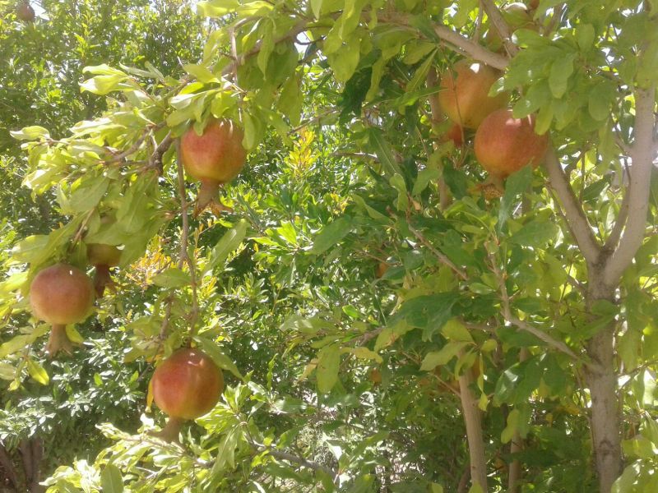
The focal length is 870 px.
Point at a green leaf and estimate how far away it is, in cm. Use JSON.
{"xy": [512, 193], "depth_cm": 91.0}
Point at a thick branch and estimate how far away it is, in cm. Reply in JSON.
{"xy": [572, 209], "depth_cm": 103.8}
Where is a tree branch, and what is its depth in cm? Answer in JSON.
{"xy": [186, 246], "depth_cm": 95.1}
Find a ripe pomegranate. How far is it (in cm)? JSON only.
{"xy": [213, 157], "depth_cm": 95.1}
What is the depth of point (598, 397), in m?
1.052
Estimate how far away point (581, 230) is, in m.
1.038
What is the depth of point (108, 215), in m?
1.013
